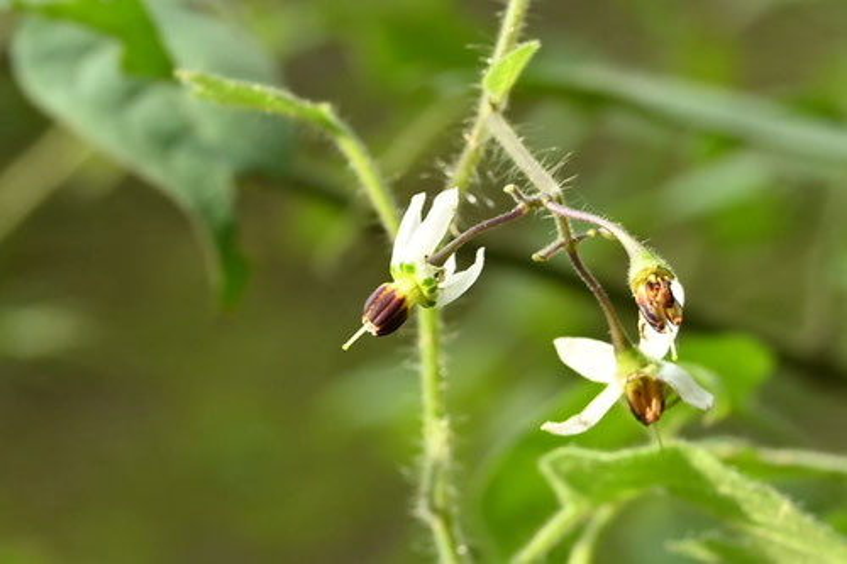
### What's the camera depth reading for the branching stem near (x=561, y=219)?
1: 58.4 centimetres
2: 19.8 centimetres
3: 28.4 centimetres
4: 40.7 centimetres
2

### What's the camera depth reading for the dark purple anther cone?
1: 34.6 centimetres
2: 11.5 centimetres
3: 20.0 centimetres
3

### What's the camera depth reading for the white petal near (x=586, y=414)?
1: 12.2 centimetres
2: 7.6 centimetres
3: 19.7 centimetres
3

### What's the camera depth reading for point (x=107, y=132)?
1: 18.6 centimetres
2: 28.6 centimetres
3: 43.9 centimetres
2

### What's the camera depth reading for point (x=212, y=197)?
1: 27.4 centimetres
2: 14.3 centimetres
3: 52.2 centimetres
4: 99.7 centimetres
1

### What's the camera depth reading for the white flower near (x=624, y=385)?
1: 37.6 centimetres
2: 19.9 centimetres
2

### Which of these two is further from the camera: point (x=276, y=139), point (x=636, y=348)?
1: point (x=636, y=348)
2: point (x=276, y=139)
2

